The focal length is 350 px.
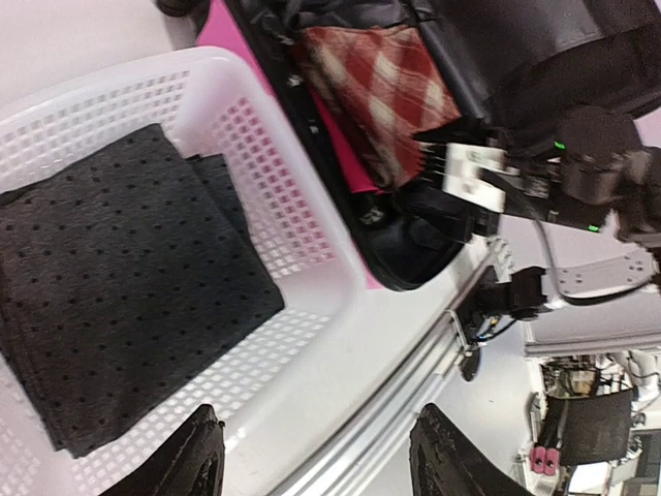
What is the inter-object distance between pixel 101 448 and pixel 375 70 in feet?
1.665

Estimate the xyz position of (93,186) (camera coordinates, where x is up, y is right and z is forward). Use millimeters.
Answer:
(44, -178, 233)

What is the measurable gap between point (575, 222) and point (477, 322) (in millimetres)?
388

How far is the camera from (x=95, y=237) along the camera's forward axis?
233mm

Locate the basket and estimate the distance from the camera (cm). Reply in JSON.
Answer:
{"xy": [258, 124], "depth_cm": 28.7}

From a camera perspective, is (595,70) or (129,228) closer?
(129,228)

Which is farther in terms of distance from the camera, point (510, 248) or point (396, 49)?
point (510, 248)

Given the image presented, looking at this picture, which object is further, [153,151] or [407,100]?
[407,100]

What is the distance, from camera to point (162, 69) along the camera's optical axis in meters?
0.227

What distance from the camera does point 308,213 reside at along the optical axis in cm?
30.8

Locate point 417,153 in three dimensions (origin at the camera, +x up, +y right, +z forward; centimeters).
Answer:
(11.4, 12.3, 43.4)

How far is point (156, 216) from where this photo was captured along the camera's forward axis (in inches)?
10.64

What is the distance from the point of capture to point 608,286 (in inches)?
15.57

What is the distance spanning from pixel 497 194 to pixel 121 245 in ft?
1.024

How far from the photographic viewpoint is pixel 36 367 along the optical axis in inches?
7.34

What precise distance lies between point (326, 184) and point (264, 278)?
0.327ft

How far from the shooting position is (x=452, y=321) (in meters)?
0.562

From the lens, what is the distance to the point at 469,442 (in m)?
0.070
